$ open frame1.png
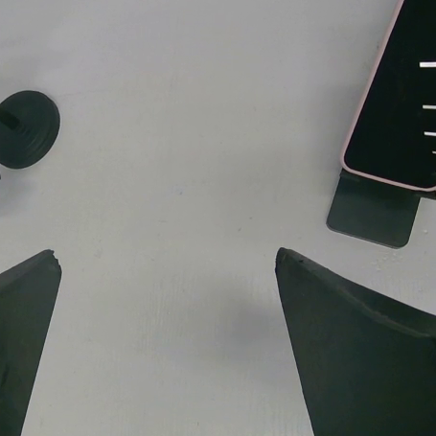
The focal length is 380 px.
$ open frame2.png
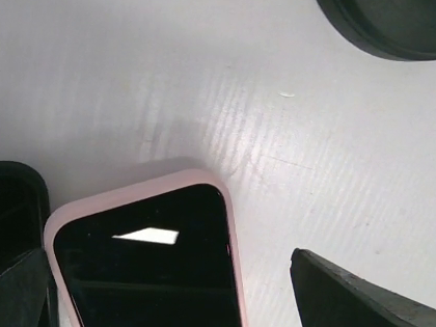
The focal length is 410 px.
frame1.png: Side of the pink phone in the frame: right.
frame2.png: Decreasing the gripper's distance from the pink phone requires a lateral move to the left.
